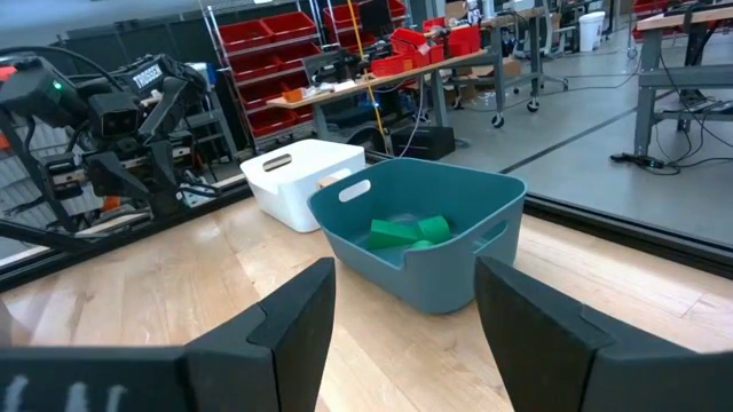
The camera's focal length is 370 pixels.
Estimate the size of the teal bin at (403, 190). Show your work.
Actual span ≈ 20.4 cm
Edge pixels: (314, 215), (514, 252)
Span in pixels = sqrt((514 - 314)^2 + (252 - 215)^2) = 203 px
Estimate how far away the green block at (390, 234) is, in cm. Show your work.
Actual span ≈ 5.5 cm
Edge pixels: (370, 234), (418, 234)
Span in pixels = 418 - 370 = 48 px
Distance = focal length * actual span / span in pixels = 370 * 5.5 / 48 = 42.4 cm
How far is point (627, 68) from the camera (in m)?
4.195
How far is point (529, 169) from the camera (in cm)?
251.9
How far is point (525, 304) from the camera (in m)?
0.076
